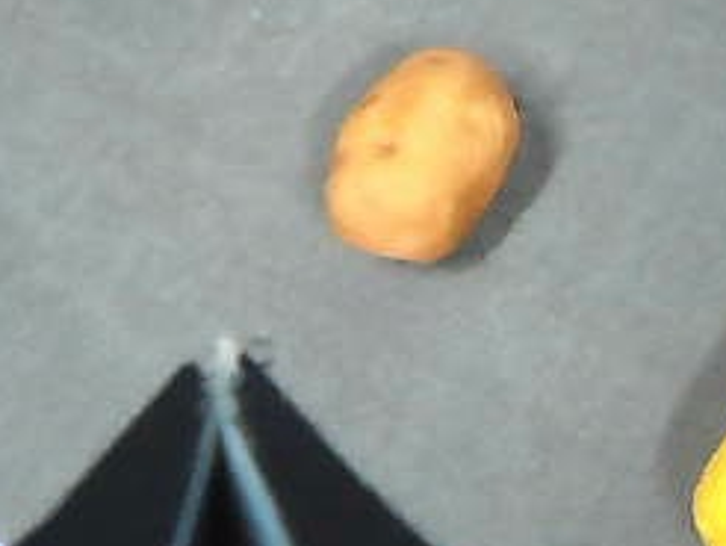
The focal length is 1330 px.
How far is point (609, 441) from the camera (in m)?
0.47
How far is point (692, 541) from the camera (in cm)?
44.3
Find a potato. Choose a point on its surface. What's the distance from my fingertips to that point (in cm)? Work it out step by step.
Where the fingertips would meet: at (222, 393), depth ≈ 13.4 cm
Potato: at (426, 149), depth ≈ 48.1 cm
Forward = object depth - fingertip depth = 48.1 - 13.4 = 34.7 cm
Right of the fingertips ≈ 7.3 cm
Down from the fingertips ≈ -2.1 cm
Distance = √(forward² + right² + down²) = √(34.7² + 7.3² + (-2.1)²) = 35.5 cm
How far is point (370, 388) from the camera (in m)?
0.49
